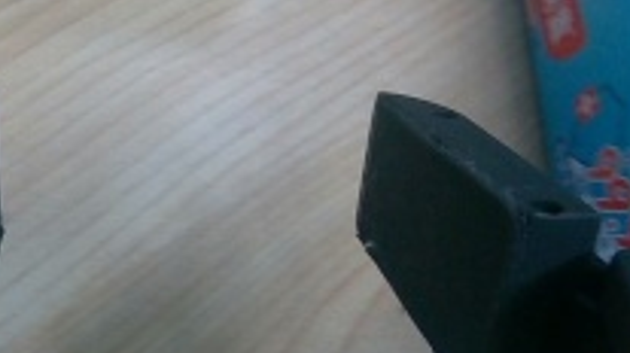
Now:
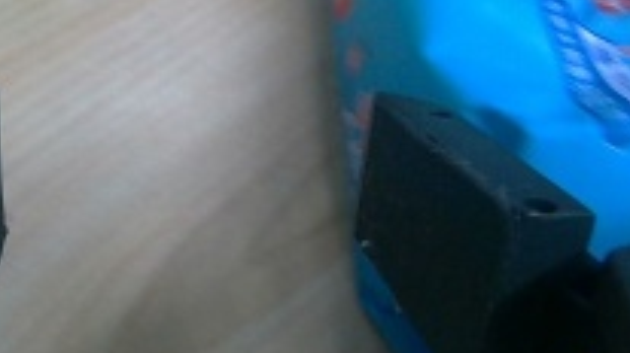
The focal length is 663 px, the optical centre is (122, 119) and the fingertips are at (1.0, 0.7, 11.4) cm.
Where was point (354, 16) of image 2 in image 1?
[587, 58]
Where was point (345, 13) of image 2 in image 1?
[572, 52]
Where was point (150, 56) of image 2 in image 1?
[335, 78]
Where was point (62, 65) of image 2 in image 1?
[243, 82]
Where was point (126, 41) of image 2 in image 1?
[309, 60]
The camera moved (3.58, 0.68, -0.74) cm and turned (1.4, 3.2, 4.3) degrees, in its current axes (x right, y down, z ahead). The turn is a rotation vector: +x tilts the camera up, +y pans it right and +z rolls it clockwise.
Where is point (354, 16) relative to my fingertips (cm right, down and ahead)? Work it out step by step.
Same point in image 1: (587, 58)
Lens distortion: small
Corrected for the turn = (587, 58) rotated by (-1.4, -3.2, -4.3) degrees = (528, 44)
Disparity in x = 528 - 354 = 174 px
Pixels from centre = 528 - 122 = 406 px
Depth = (focal length · move right - pixels from centre · move ahead) / disparity = (663 · 3.58 - 406 · (-0.74)) / 174 = (2373.54 - (-300.44)) / 174 = 2673.98 / 174 = 15.4 cm
Right of the camera = (x - centre x) · depth / focal length = (354 - 122) · 15.4 / 663 = 5.4 cm
Down from the camera = (y - centre y) · depth / focal length = (16 - 119) · 15.4 / 663 = -2.4 cm
From the fingertips = (right, down, depth) - fingertips = (5.4, -2.4, 15.4) - (1.0, 0.7, 11.4) = (4.4, -3.1, 4.0) cm
Would closing now pinch that exact spot? no
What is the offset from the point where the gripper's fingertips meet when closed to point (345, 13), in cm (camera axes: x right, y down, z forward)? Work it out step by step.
Same point in image 1: (572, 52)
Lens distortion: small
Corrected for the turn = (572, 52) rotated by (-1.4, -3.2, -4.3) degrees = (513, 39)
Disparity in x = 513 - 345 = 168 px
Pixels from centre = 513 - 122 = 391 px
Depth = (focal length · move right - pixels from centre · move ahead) / disparity = (663 · 3.58 - 391 · (-0.74)) / 168 = (2373.54 - (-289.34)) / 168 = 2662.88 / 168 = 15.9 cm
Right of the camera = (x - centre x) · depth / focal length = (345 - 122) · 15.9 / 663 = 5.3 cm
Down from the camera = (y - centre y) · depth / focal length = (13 - 119) · 15.9 / 663 = -2.5 cm
From the fingertips = (right, down, depth) - fingertips = (5.3, -2.5, 15.9) - (1.0, 0.7, 11.4) = (4.3, -3.2, 4.5) cm
Would closing now pinch that exact spot? no
